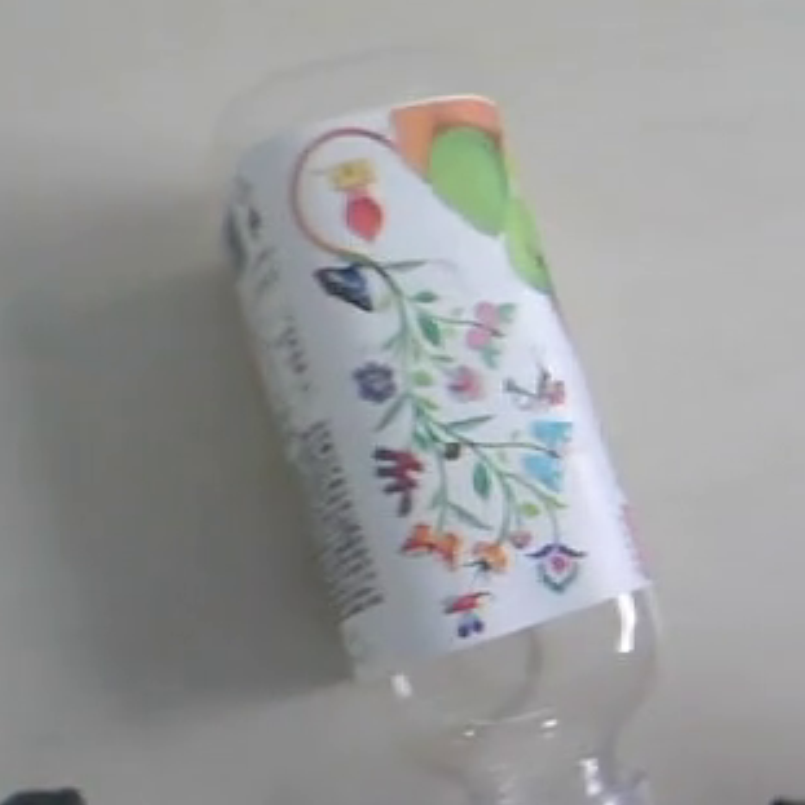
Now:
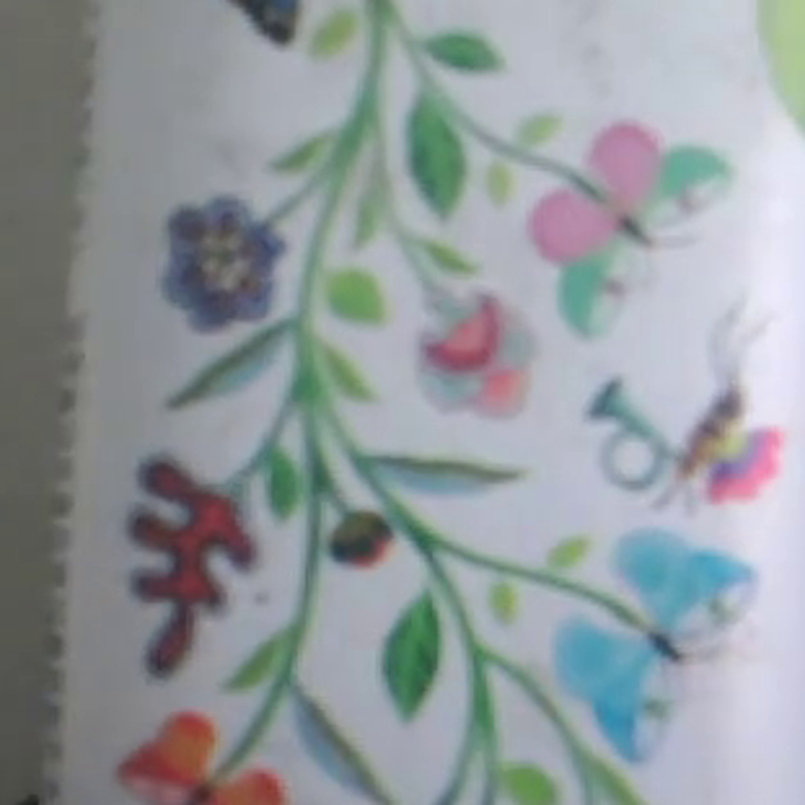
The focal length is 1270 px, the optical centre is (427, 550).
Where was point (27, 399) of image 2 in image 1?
[225, 438]
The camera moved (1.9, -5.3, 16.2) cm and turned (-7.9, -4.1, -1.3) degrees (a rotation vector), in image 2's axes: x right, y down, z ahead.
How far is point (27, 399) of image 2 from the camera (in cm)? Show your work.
Match in image 1: (225, 438)
Lens distortion: small
With the camera's turn undone = (225, 438) rotated by (7.9, 4.1, 1.3) degrees = (319, 256)
Disparity in x = 319 - 27 = 292 px
Pixels from centre = 319 - 427 = -108 px
Depth = (focal length · move right - pixels from centre · move ahead) / disparity = (1270 · 1.9 - (-108) · 16.2) / 292 = (2413 - (-1749.6)) / 292 = 4162.6 / 292 = 14.3 cm
